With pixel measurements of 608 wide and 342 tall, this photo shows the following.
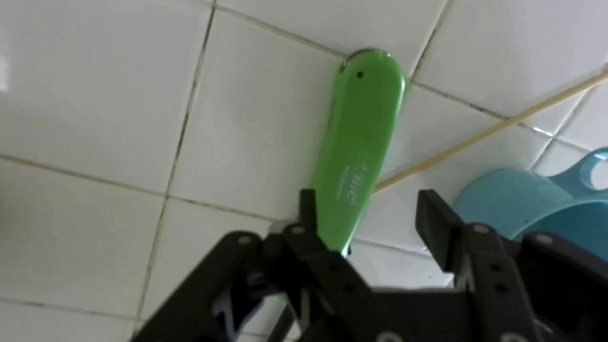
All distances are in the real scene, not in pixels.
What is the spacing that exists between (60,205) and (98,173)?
0.109 ft

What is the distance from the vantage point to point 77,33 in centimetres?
16.6

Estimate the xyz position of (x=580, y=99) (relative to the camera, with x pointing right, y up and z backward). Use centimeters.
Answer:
(17.5, 4.6, -22.1)

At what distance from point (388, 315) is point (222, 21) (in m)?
0.15

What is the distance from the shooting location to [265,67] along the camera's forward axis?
185mm

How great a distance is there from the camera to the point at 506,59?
0.663 ft

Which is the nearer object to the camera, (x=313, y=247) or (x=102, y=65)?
(x=313, y=247)

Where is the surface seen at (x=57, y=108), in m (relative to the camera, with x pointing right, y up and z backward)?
(-0.129, 0.033, -0.181)

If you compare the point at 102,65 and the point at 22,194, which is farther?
the point at 22,194

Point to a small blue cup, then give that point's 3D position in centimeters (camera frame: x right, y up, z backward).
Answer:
(508, 200), at (11.9, -1.6, -20.3)

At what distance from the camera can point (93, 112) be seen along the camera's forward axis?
0.18 metres

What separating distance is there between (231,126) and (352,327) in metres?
0.15

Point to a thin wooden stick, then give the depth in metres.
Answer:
(474, 137), 0.224 metres

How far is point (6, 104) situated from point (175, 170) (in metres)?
0.09

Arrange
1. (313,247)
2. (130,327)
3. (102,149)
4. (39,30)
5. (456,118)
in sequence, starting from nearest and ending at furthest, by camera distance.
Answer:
(313,247)
(39,30)
(102,149)
(456,118)
(130,327)

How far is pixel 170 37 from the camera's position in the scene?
0.17 metres

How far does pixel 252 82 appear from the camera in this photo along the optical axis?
0.19m

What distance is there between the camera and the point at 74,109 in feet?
0.60

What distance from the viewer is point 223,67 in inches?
7.20
